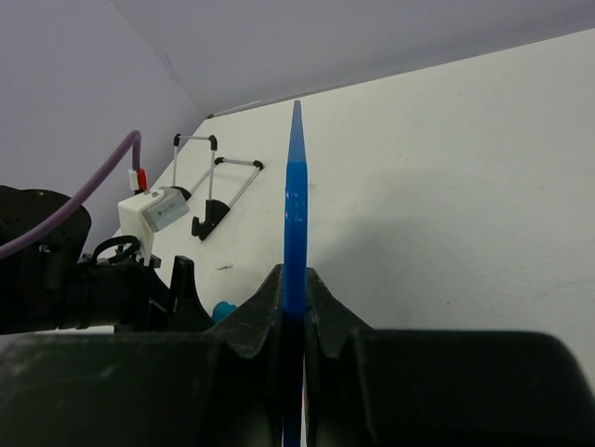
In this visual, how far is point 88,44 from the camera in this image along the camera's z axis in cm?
80.2

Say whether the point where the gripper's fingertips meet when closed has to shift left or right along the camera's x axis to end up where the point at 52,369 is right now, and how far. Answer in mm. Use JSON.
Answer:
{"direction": "left", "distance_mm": 18}

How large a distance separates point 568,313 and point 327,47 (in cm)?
60.7

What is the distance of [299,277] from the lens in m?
0.097

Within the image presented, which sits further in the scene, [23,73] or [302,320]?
[23,73]

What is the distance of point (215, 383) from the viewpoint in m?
0.038

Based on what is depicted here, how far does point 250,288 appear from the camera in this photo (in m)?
0.467

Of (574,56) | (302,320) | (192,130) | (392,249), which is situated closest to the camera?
(302,320)

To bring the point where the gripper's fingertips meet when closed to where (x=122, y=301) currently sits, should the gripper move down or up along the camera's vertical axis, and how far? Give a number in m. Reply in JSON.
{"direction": "down", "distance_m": 0.051}

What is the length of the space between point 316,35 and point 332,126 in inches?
7.84

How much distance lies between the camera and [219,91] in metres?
0.935

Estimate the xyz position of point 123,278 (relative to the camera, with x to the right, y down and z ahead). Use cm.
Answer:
(-15.4, 5.0, 32.5)

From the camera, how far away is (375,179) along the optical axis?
0.481m

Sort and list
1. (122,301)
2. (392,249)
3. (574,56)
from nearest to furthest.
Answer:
1. (122,301)
2. (392,249)
3. (574,56)

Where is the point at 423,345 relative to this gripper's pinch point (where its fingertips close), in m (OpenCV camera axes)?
(0.014, -0.008, -0.116)

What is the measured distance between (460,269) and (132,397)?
35.2 centimetres

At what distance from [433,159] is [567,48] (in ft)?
0.729

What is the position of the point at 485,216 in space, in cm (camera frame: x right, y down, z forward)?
(18.9, -0.6, 36.1)

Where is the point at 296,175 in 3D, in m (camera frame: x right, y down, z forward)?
(0.000, -0.013, 0.099)

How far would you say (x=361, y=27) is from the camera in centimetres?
63.7

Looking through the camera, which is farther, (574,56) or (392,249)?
(574,56)

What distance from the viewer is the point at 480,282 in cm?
32.1

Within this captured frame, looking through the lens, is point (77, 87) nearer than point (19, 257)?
No

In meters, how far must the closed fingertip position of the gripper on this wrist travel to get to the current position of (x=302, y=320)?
0.051

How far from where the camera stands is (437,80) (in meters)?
0.556

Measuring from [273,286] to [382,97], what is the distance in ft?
1.835

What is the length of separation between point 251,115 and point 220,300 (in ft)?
1.652
